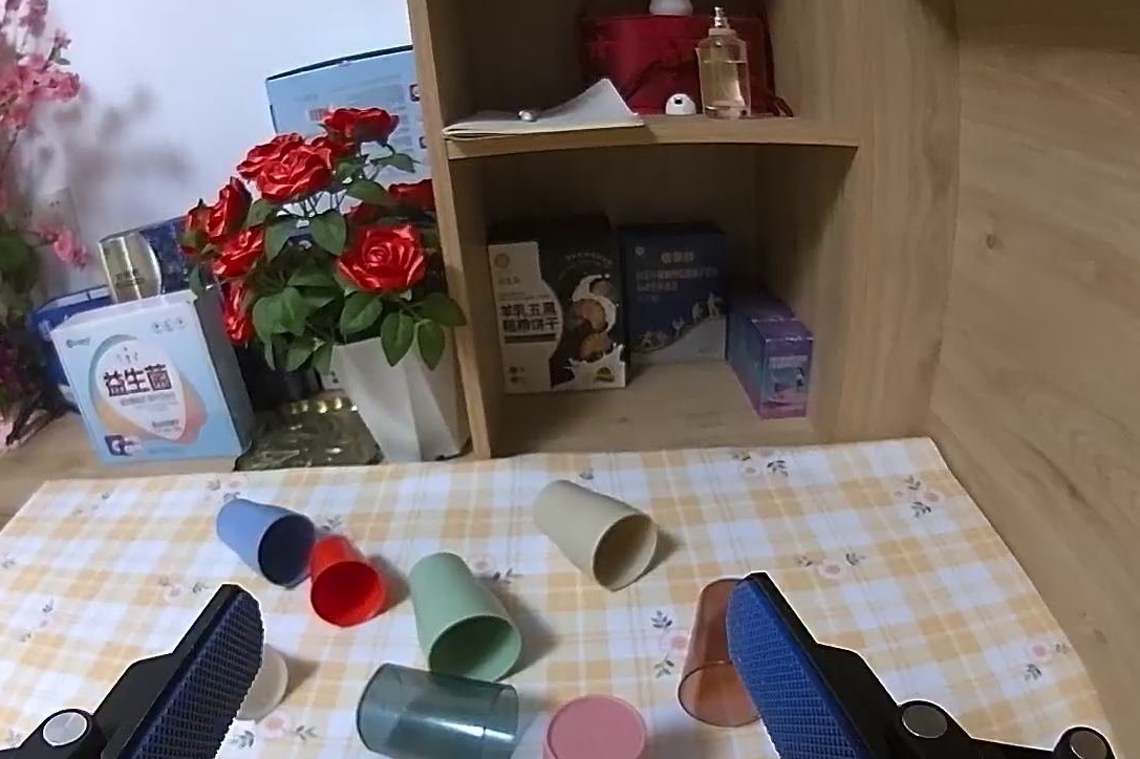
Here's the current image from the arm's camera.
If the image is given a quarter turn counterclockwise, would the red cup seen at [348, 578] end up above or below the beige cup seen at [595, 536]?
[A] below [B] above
[A]
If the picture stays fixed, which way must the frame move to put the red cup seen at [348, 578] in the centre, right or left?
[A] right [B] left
[B]
